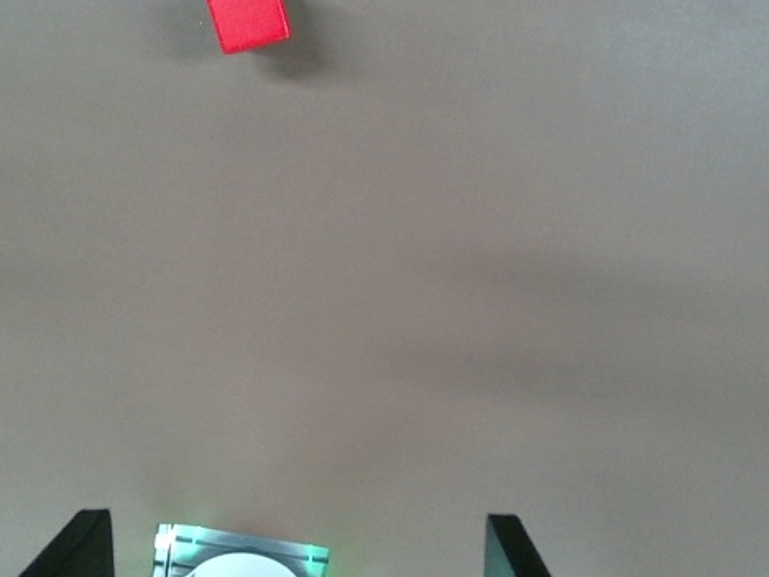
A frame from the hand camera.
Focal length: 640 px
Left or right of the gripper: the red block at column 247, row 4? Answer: left
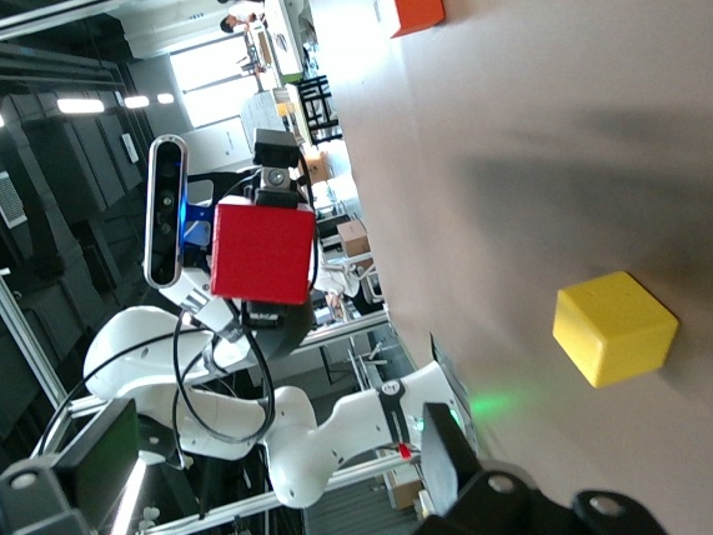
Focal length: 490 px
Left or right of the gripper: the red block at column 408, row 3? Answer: right
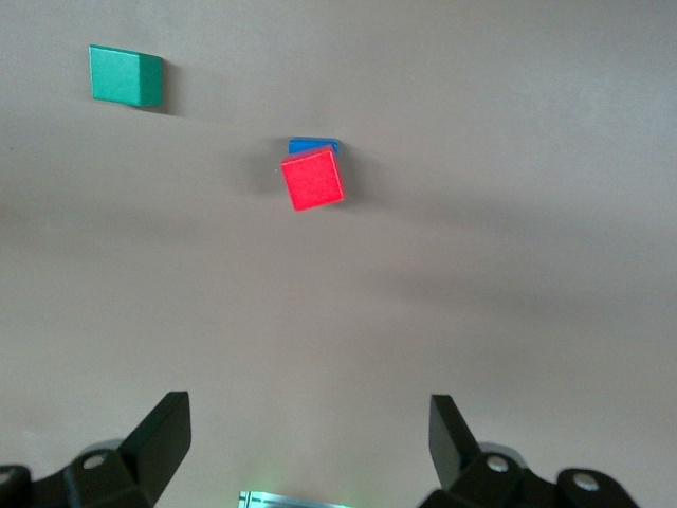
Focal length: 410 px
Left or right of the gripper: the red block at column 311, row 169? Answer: left
